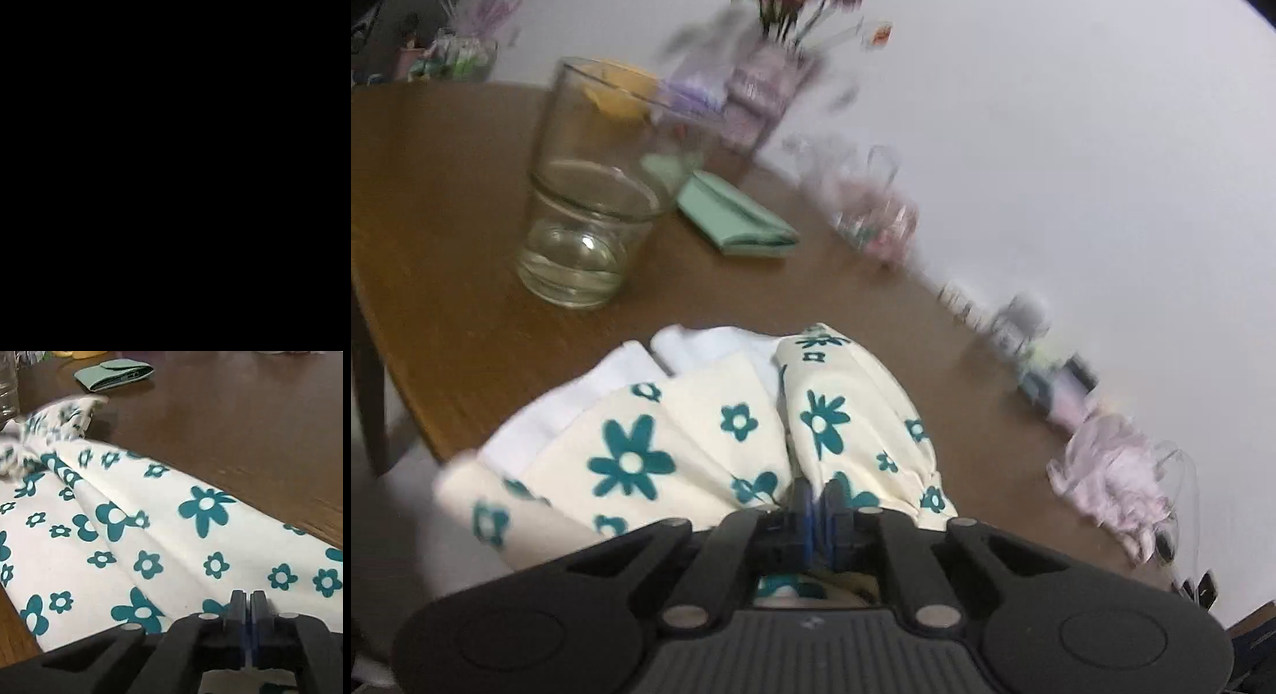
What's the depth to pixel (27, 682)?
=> 2.5 inches
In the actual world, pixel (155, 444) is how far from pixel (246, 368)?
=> 12.3 inches
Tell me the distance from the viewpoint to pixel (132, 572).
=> 6.9 inches
